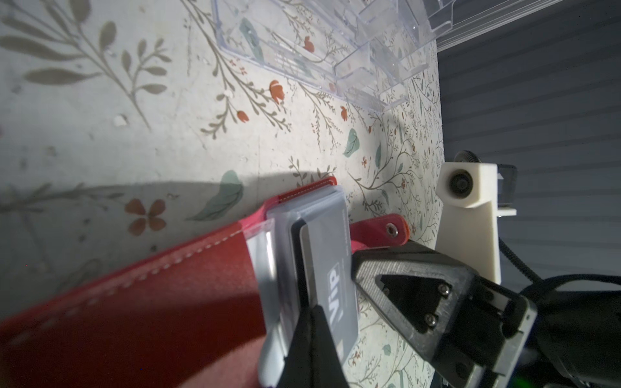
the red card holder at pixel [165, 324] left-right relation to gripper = left
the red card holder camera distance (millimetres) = 60
